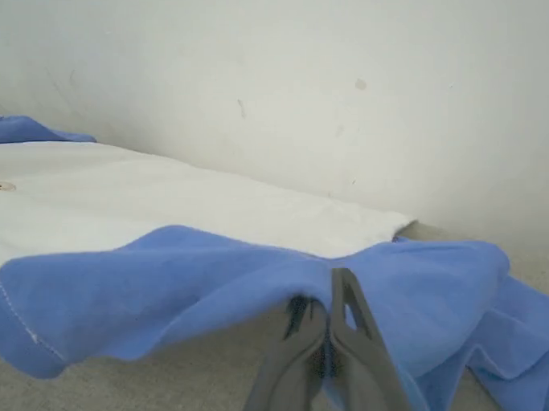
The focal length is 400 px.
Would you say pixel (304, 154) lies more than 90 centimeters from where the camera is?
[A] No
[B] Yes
A
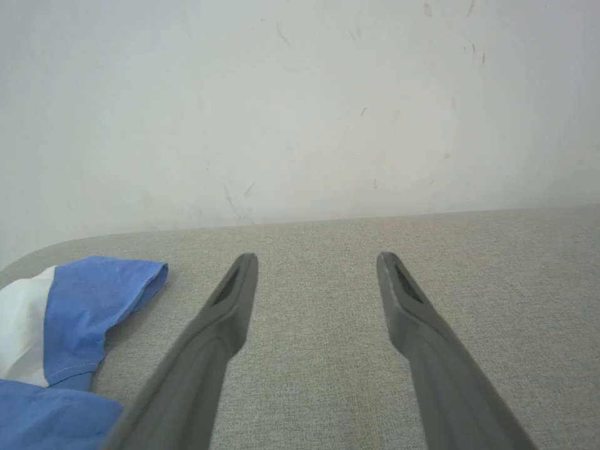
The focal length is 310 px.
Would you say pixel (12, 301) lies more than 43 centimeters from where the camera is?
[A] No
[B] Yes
A
